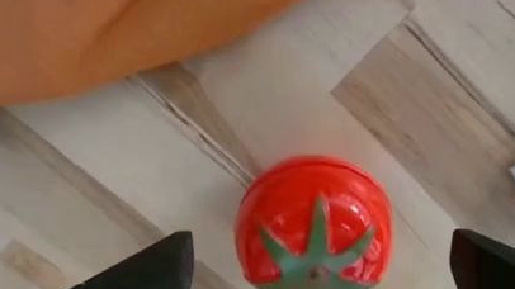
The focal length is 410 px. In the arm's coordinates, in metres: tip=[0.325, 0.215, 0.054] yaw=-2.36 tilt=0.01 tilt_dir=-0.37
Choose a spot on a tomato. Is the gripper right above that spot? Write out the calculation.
Tomato: pixel (312, 226)
Going straight down, the gripper lands at: (325, 226)
Offset right in the image ≈ -0.004 m
Offset up in the image ≈ 0.001 m
Image right, in the arm's axes = (cos(yaw), sin(yaw)) = (cos(-2.36), sin(-2.36)) = (-0.710, -0.704)
Image up, in the arm's axes = (-sin(yaw), cos(yaw)) = (0.704, -0.710)
Move = offset right × image right + offset up × image up = -0.004 × (-0.710, -0.704) + 0.001 × (0.704, -0.710) = (0.004, 0.002) m
Goal = tip + move = (0.325, 0.215) + (0.004, 0.002) = (0.329, 0.217) m
Length of the move = √(0.004² + 0.002²) = 0.004 m
Lined up (within 0.02 m)? 0.004 < 0.02, so yes
